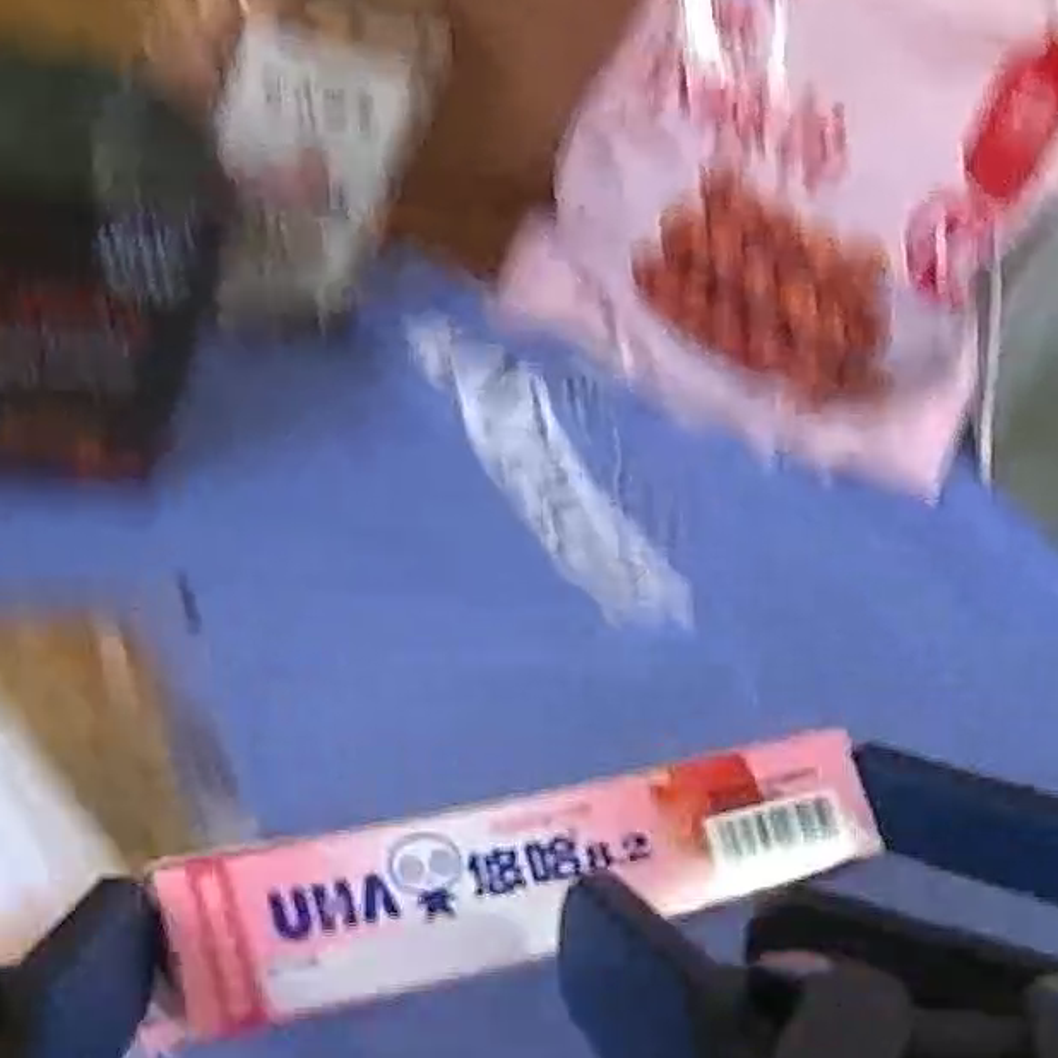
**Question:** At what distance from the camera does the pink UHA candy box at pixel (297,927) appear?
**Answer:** That's 14.7 centimeters.

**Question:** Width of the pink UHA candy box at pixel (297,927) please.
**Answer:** I'd say 2.1 centimeters.

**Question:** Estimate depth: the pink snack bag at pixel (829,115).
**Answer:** The depth is 45.0 centimeters.

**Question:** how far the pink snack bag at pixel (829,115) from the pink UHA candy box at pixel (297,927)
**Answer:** Roughly 42.3 centimeters in a straight line.

